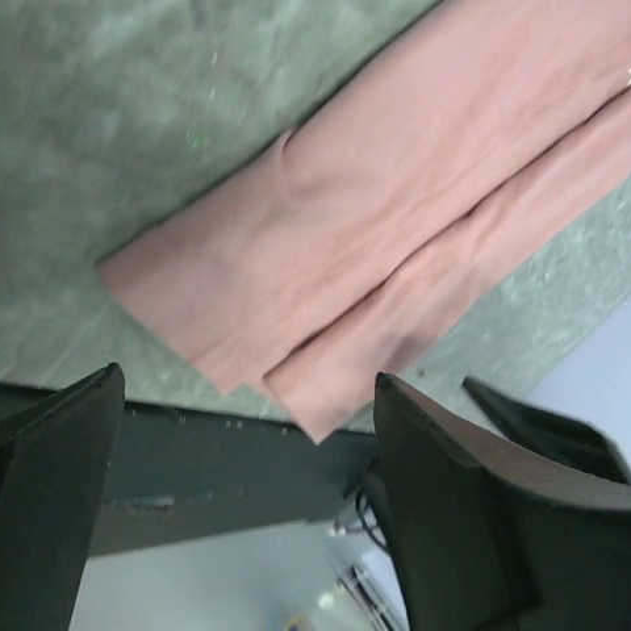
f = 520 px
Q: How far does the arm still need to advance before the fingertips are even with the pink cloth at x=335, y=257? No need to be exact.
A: 4 inches.
